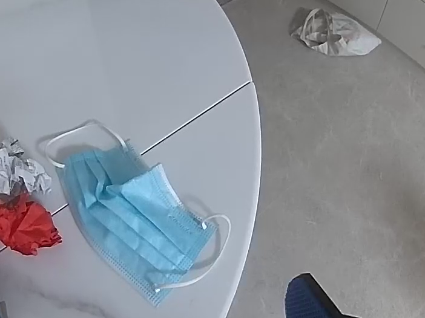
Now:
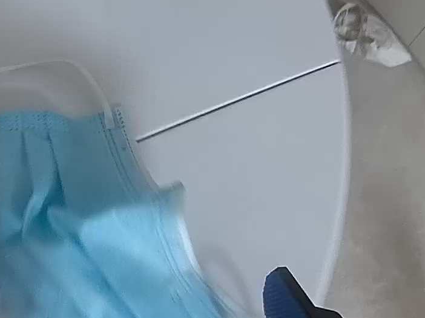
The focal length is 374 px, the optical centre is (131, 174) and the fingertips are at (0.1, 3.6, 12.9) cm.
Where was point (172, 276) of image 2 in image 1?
[169, 209]
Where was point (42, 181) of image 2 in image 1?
[100, 177]
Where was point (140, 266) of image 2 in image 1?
[152, 204]
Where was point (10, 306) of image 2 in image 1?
[96, 237]
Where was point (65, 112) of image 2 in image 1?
[101, 148]
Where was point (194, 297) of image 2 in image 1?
[183, 218]
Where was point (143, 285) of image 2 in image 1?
[155, 211]
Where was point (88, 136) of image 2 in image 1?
[116, 157]
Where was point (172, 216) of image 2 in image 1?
[161, 179]
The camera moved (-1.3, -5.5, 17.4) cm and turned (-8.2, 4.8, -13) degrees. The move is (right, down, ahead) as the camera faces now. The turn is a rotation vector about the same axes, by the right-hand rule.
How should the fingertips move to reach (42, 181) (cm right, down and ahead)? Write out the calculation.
Match in image 1: (100, 177)
Lens distortion: small
With the camera's turn undone = (100, 177) rotated by (8.2, -4.8, 13) degrees = (74, 113)
Parallax in y = 113 - 181 = -68 px
Pixels from centre = 113 - 174 = -61 px
Depth = (focal length × move down - pixels from centre × move ahead) / parallax = (374 × (-5.5) - (-61) × 17.4) / (-68) = (-2057 - (-1061.4)) / (-68) = -995.6 / (-68) = 14.6 cm
Right of the camera = (x - centre x) × depth / focal length = (42 - 131) × 14.6 / 374 = -3.5 cm
Down from the camera = (y - centre y) × depth / focal length = (181 - 174) × 14.6 / 374 = 0.3 cm
Offset = (right, down, depth) - fingertips = (-3.5, 0.3, 14.6) - (0.1, 3.6, 12.9) = (-3.6, -3.3, 1.7) cm
Would the fingertips close on that exact spot? no
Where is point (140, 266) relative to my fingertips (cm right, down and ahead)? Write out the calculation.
Match in image 1: (152, 204)
Lens distortion: small
With the camera's turn undone = (152, 204) rotated by (8.2, -4.8, 13) degrees = (120, 151)
Parallax in y = 151 - 266 = -115 px
Pixels from centre = 151 - 174 = -23 px
Depth = (focal length × move down - pixels from centre × move ahead) / parallax = (374 × (-5.5) - (-23) × 17.4) / (-115) = (-2057 - (-400.2)) / (-115) = -1656.8 / (-115) = 14.4 cm
Right of the camera = (x - centre x) × depth / focal length = (140 - 131) × 14.4 / 374 = 0.3 cm
Down from the camera = (y - centre y) × depth / focal length = (266 - 174) × 14.4 / 374 = 3.5 cm
Offset = (right, down, depth) - fingertips = (0.3, 3.5, 14.4) - (0.1, 3.6, 12.9) = (0.2, -0.1, 1.5) cm
Would the fingertips close on that exact spot? maybe
